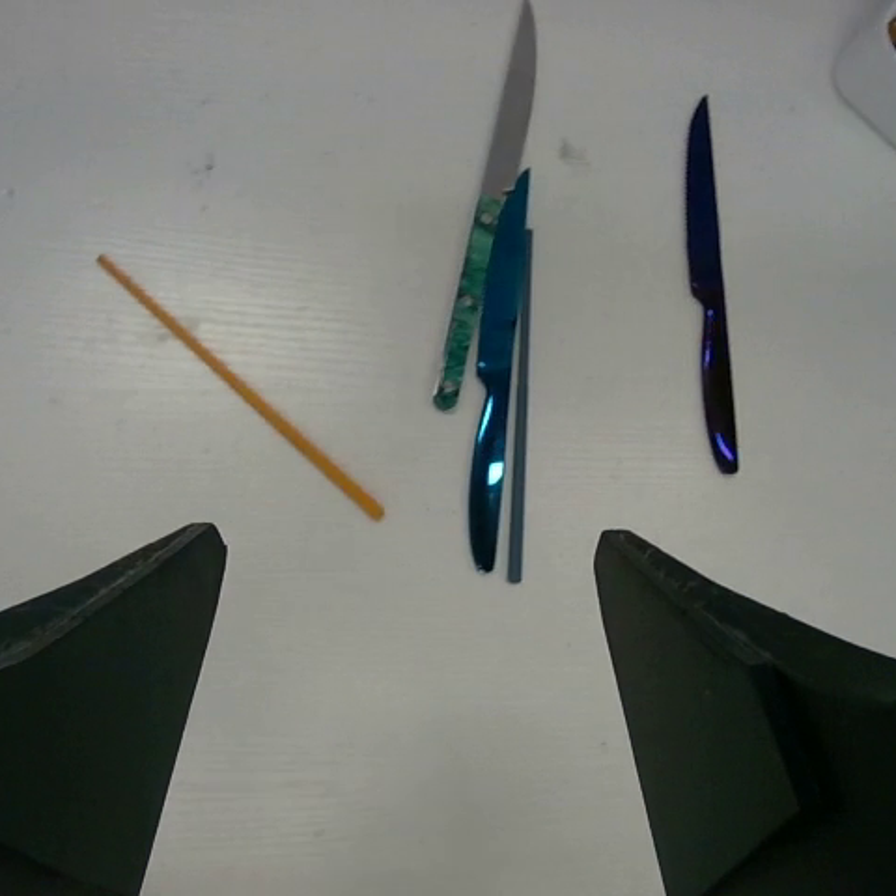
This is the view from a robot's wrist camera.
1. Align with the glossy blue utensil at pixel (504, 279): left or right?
Right.
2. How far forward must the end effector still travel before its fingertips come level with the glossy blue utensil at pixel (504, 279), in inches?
9.2 inches.
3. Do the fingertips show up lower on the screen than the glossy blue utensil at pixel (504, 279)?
Yes.
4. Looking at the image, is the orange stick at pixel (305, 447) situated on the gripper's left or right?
Left.
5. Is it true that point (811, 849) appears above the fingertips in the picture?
No.
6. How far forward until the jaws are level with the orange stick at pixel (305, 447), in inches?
6.0 inches.
